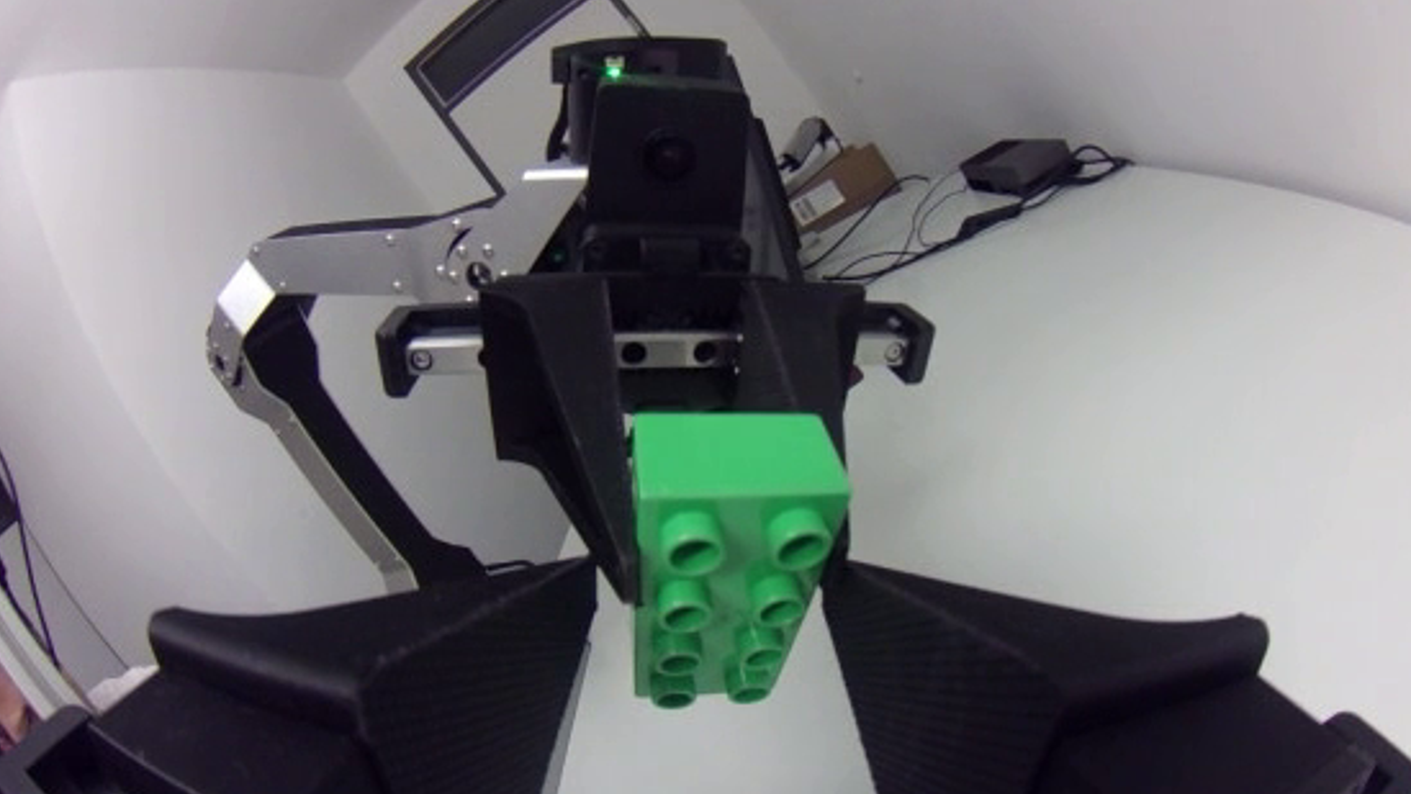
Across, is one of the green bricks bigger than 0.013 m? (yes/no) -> yes
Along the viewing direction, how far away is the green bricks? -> 0.090 m
